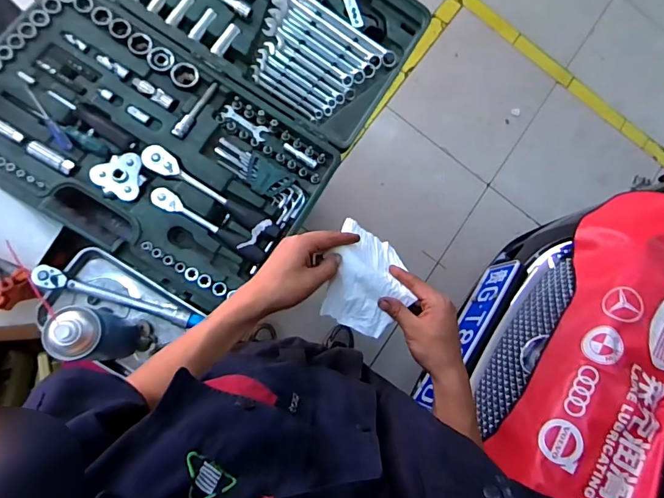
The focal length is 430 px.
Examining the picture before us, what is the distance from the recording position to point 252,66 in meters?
0.767

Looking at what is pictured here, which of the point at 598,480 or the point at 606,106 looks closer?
the point at 598,480

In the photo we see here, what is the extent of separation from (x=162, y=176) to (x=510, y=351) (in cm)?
84.4

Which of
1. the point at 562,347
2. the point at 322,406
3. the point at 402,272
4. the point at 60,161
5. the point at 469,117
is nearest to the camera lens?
the point at 322,406

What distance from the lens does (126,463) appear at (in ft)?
0.843

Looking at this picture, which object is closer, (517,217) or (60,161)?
(60,161)

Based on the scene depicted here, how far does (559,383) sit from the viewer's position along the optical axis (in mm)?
853

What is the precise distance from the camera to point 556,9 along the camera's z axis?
1999mm

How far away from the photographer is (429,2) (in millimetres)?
1877

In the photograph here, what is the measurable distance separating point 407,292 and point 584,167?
1.749 m

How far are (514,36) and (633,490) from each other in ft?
5.987

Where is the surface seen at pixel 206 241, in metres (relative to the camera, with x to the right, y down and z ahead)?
(-0.200, -0.011, 0.697)

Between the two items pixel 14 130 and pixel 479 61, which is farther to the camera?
pixel 479 61

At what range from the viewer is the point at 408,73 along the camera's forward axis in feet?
5.894

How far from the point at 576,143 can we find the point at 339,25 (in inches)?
60.61

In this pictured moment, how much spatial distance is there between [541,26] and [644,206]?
1.425 metres

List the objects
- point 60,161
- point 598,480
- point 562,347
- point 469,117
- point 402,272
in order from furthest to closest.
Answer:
1. point 469,117
2. point 562,347
3. point 598,480
4. point 60,161
5. point 402,272

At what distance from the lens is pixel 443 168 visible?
1.740 metres

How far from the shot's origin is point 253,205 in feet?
2.362

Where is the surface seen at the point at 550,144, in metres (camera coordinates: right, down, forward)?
(0.955, -0.455, 1.864)

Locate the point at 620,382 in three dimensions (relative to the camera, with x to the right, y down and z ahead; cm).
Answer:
(55.0, 25.4, 80.9)

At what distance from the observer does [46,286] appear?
64.0cm

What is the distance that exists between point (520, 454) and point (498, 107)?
1434mm
